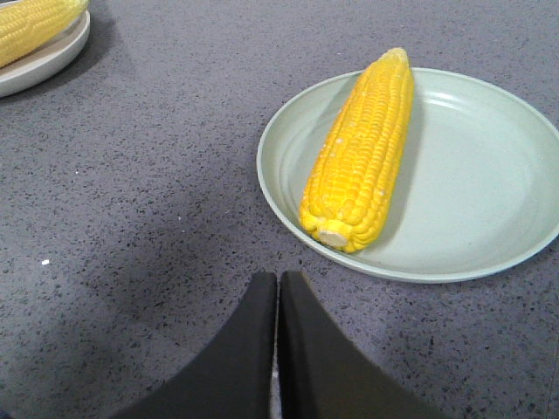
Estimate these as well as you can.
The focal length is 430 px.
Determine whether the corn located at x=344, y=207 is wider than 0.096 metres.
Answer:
no
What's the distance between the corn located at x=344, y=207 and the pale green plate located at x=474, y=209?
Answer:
Close to 9.5 centimetres.
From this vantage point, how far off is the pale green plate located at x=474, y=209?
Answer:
The depth is 27.7 centimetres.
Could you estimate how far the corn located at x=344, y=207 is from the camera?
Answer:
Close to 24.0 centimetres.
